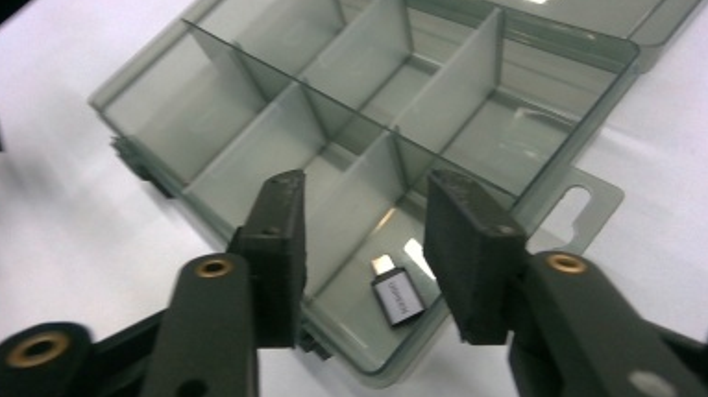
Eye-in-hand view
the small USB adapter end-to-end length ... 25 millimetres
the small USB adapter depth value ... 146 millimetres
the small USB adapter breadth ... 13 millimetres
